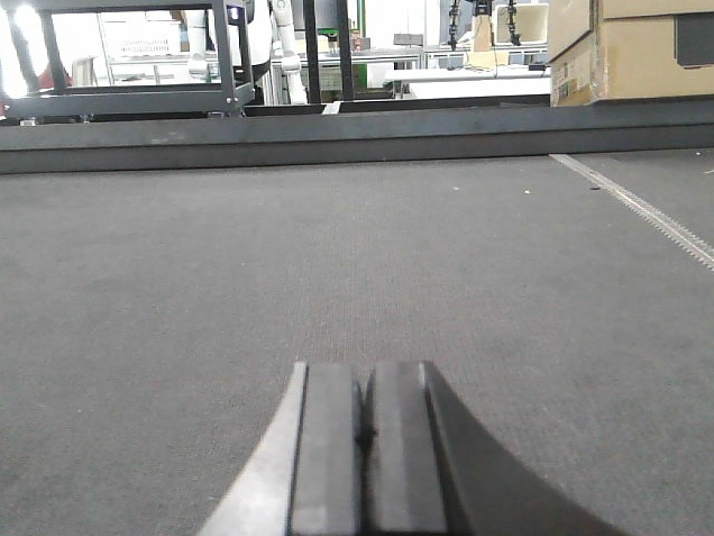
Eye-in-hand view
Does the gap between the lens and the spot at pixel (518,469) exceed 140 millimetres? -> No
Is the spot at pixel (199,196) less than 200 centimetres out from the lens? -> Yes
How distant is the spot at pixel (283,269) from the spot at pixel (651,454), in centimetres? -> About 34.4 centimetres, straight-line.
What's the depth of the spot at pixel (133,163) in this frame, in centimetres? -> 91.7 centimetres from the camera.
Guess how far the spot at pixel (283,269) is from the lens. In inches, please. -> Looks like 21.2 inches.
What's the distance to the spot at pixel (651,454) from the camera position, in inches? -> I'd say 11.7 inches.
